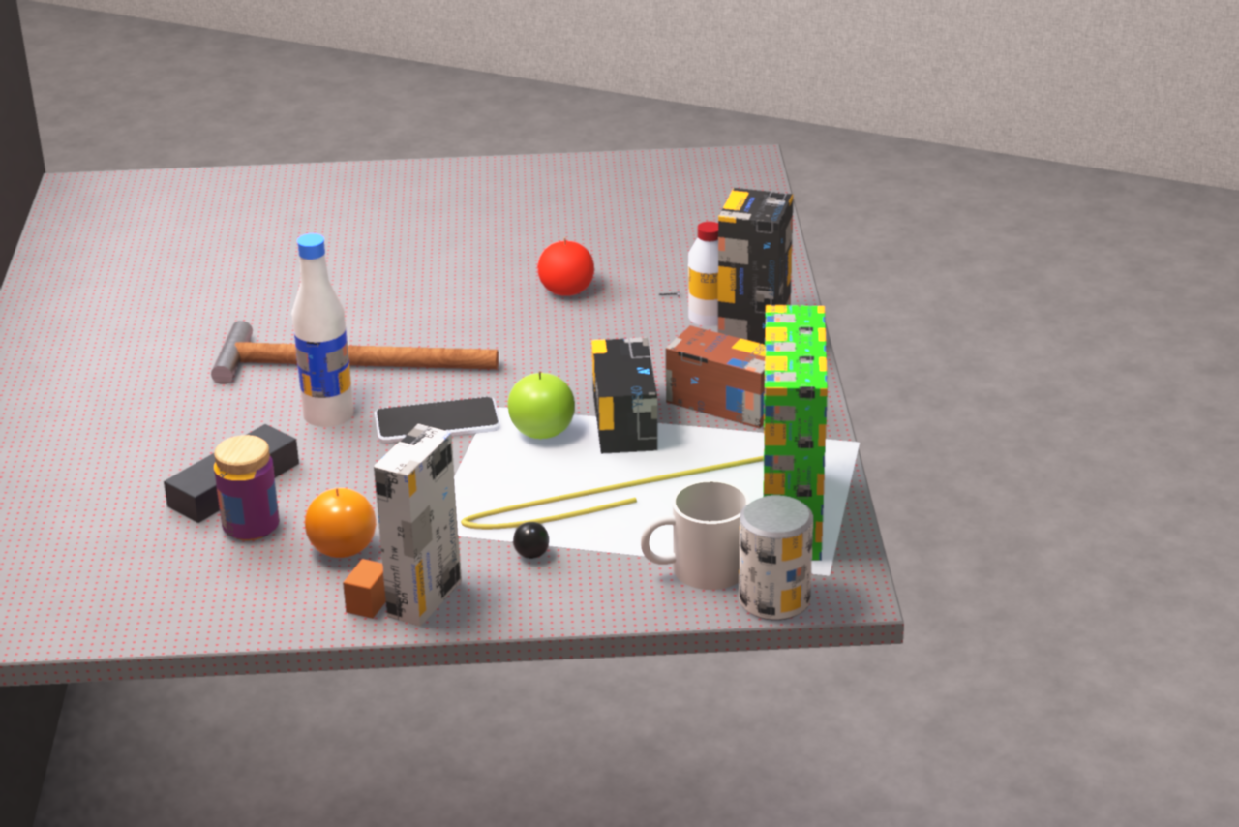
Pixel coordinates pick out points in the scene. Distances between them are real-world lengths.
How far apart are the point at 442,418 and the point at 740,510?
0.44m

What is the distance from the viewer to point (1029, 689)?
10.502 feet

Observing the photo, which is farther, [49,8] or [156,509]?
[49,8]

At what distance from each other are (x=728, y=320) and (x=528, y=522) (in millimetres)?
460

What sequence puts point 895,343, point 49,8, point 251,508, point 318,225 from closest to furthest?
point 251,508 < point 318,225 < point 895,343 < point 49,8

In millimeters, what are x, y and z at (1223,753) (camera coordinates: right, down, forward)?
(821, 463, 3076)

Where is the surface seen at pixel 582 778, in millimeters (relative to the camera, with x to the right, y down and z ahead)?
(-50, 493, 3059)

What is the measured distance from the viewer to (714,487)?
7.835 feet

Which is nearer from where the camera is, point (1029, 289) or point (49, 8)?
point (1029, 289)

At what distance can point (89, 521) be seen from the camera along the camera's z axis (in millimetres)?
2494

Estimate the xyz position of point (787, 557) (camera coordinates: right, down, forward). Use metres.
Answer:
(0.169, 0.144, 2.273)

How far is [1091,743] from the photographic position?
3.10m

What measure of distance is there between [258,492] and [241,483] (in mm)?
23

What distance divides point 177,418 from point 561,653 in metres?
0.63

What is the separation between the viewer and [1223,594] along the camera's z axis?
338.1 cm

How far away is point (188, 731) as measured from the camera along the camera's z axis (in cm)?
315.7

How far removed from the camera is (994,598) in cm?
338.2

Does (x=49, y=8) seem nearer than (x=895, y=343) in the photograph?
No

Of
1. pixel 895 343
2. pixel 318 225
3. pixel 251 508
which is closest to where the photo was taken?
pixel 251 508

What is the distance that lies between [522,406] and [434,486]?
1.051 ft

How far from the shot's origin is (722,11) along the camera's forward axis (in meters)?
4.77

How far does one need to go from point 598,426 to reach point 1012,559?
3.583 ft

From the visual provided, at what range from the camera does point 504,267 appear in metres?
2.98
